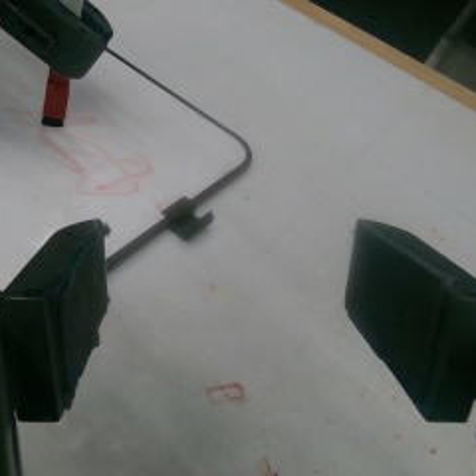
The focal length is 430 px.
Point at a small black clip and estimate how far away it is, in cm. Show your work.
Pixel: (187, 223)
Opposite edges: (174, 205), (200, 230)
Size in pixels = √((200 − 174)² + (230 − 205)²) = 36 px
Actual size ≈ 1.7 cm
Distance from the camera = focal length × actual size / size in pixels = 430 × 1.7 / 36 = 20.3 cm
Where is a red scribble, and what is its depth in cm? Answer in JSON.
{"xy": [112, 169], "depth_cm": 21.4}
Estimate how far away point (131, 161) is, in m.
0.221
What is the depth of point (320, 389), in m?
0.167
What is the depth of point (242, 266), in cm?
19.7
